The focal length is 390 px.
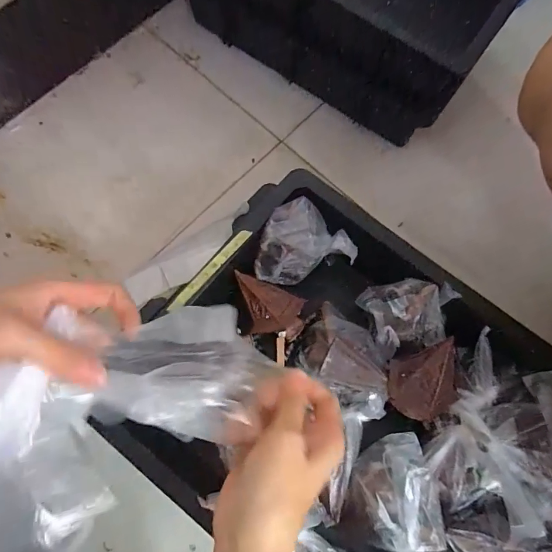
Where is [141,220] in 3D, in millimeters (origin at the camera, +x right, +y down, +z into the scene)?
(-193, -78, 566)

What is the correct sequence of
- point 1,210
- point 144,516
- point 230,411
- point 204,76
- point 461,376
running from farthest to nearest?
point 204,76 > point 1,210 > point 144,516 > point 461,376 > point 230,411

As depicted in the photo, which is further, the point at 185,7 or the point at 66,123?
the point at 185,7

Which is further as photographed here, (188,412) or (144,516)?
(144,516)

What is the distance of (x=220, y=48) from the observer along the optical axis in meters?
0.641

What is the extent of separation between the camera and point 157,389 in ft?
0.798

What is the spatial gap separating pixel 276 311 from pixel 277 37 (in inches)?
21.58

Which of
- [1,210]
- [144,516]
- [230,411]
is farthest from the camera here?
[1,210]

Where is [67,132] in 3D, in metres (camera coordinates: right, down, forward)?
(-0.308, -0.210, 0.587)

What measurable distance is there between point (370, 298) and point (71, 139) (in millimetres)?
494

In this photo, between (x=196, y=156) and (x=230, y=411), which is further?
(x=196, y=156)

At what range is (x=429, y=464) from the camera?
350mm

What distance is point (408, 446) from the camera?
0.344 m

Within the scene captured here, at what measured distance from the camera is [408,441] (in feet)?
1.139

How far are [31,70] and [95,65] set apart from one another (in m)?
0.087

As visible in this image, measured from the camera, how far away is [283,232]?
37.4 cm

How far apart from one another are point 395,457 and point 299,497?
155 mm

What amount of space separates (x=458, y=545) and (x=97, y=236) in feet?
1.837

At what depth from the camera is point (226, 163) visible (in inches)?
23.10

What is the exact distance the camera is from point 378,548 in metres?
0.322

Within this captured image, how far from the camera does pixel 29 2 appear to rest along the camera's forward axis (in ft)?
1.734

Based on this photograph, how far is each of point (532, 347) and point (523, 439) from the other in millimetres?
81

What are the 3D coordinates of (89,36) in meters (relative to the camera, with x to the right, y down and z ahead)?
(-0.287, -0.368, 0.621)
